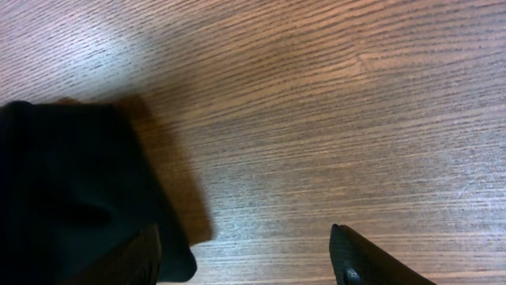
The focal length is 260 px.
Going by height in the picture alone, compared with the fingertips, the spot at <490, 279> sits lower.
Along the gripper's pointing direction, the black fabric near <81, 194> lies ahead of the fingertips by 4.9 cm.
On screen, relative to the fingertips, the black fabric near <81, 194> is higher.
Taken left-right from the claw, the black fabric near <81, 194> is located 9.8 cm to the left.
